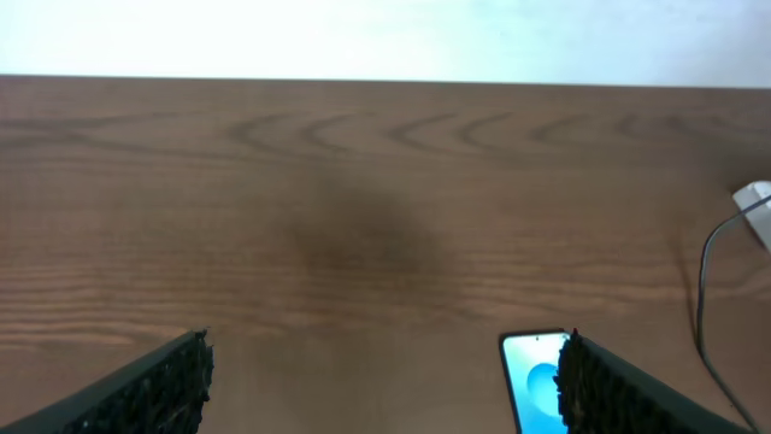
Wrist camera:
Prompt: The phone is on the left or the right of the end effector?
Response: right

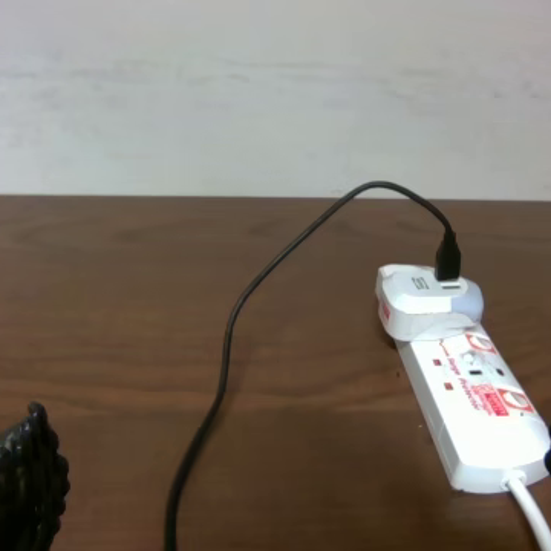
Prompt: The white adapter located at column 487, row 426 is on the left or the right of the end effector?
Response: right

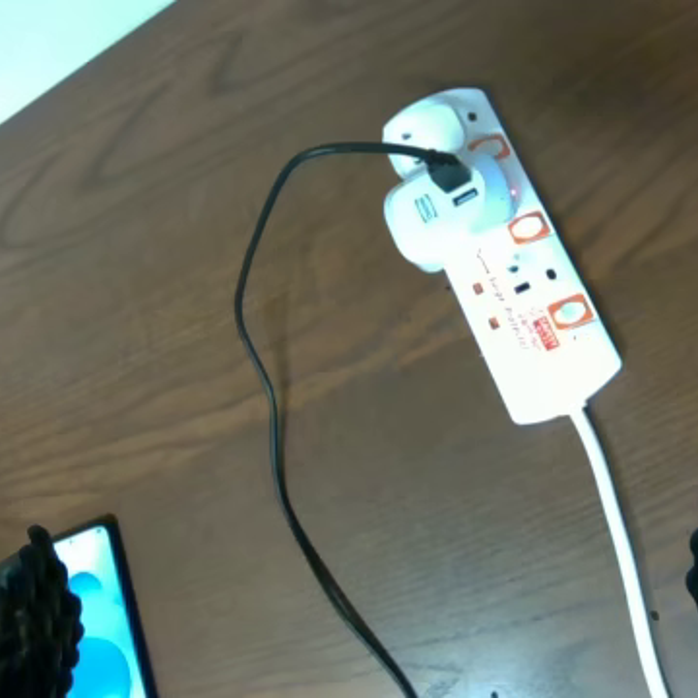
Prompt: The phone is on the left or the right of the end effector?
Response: left

